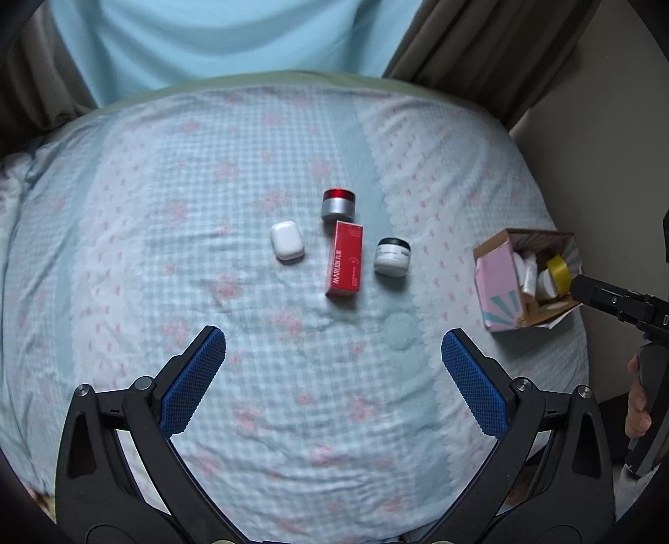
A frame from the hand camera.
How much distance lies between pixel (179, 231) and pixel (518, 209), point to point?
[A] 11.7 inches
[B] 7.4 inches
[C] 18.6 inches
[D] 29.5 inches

D

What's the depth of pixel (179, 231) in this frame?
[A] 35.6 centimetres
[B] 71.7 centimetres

A

